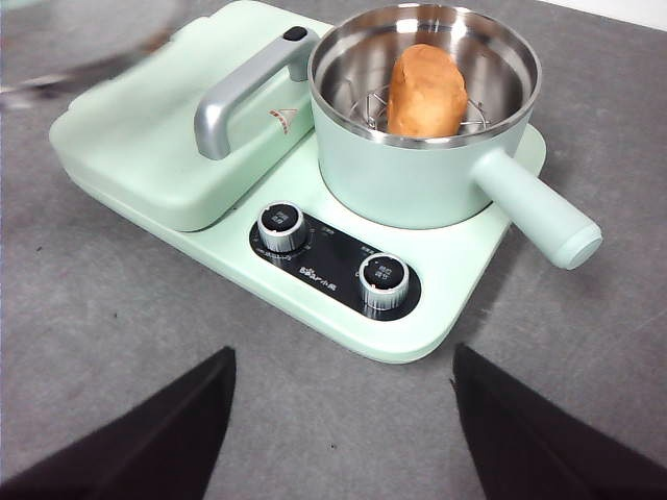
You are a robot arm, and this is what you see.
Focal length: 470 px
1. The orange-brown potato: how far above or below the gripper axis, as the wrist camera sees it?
5.7 centimeters up
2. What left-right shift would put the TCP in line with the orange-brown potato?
5.8 centimeters right
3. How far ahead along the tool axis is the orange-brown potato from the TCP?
23.1 centimeters
